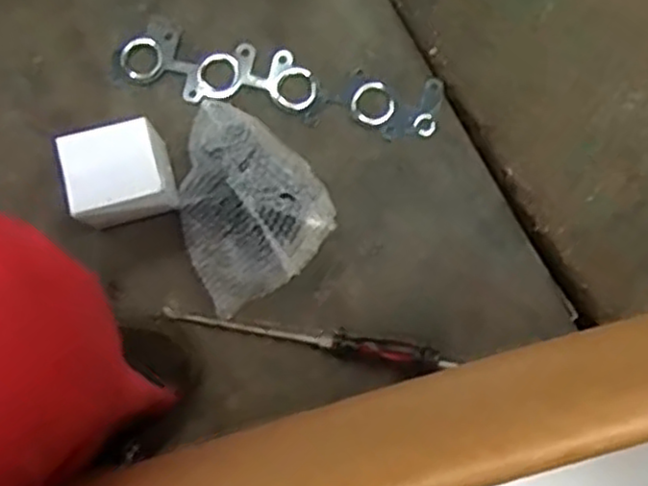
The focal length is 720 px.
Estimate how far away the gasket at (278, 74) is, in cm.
69.9
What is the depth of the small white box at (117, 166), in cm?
64.1
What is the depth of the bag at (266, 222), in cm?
64.3
